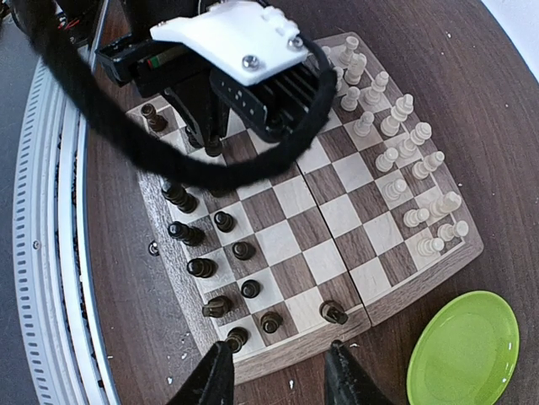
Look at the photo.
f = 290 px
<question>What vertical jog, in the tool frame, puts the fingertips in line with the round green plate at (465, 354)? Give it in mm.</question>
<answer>Down by 151 mm</answer>
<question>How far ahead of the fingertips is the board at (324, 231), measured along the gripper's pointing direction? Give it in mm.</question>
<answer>145 mm</answer>
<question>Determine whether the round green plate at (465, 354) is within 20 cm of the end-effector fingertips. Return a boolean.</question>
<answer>False</answer>
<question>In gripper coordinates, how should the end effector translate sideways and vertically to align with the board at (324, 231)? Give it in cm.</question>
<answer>Right by 4.1 cm; down by 3.2 cm</answer>
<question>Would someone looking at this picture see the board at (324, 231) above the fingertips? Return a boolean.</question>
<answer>True</answer>
